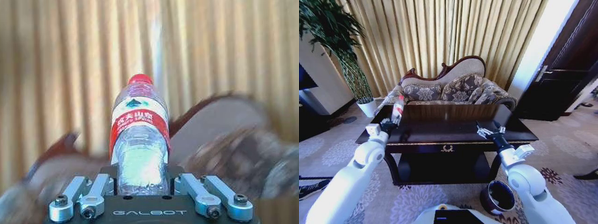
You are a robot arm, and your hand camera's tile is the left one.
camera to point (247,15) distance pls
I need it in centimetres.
212 centimetres
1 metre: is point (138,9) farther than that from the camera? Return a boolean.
true
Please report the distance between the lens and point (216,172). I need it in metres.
1.35 metres
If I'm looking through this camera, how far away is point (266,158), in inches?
52 inches
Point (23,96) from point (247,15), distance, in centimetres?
177 centimetres
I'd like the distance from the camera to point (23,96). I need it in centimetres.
176 centimetres
